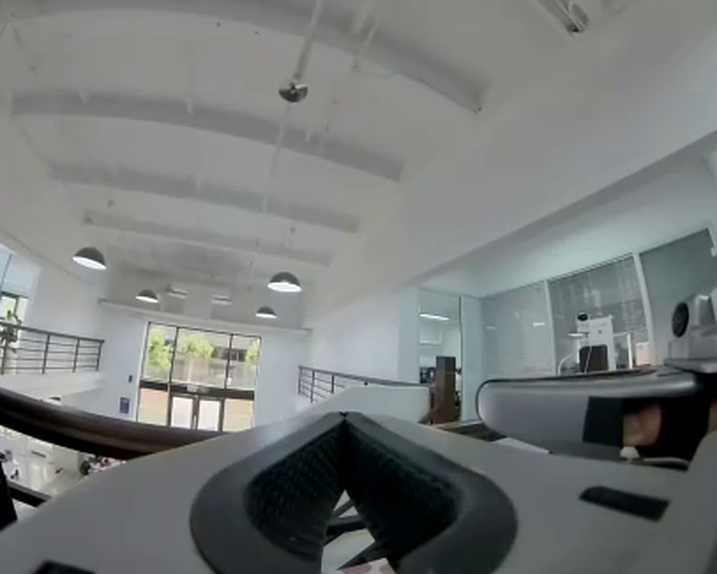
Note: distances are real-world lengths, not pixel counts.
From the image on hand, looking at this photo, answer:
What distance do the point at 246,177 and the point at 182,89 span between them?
5.085ft

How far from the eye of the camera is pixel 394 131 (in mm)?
2827

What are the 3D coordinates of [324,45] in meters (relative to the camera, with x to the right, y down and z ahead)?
(-0.240, -1.882, 1.634)

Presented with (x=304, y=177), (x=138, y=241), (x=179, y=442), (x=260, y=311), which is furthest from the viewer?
(x=260, y=311)

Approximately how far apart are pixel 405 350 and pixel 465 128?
2754 mm

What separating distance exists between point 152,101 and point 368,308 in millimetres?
4113

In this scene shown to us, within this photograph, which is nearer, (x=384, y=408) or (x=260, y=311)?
(x=384, y=408)

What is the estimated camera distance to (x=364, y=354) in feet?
13.85

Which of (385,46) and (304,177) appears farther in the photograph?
(304,177)

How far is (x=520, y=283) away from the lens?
3.64 m

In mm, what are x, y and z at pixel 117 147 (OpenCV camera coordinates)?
(-3346, -1980, 2648)

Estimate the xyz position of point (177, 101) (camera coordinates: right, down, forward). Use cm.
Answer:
(-201.1, -211.3, 226.2)

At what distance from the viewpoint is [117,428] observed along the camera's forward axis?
1.192 ft

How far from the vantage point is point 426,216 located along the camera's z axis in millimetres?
2933

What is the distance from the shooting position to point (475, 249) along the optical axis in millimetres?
2259

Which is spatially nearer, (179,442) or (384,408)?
(179,442)

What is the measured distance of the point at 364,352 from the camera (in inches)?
166.30

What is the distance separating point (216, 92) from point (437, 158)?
256.1 cm

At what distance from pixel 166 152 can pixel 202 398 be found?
5.70m

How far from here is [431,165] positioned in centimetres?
294.2

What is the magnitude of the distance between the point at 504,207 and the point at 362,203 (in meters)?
2.55

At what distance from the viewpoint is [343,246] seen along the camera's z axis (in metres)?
5.23

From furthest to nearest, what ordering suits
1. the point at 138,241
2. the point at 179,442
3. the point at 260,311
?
1. the point at 260,311
2. the point at 138,241
3. the point at 179,442
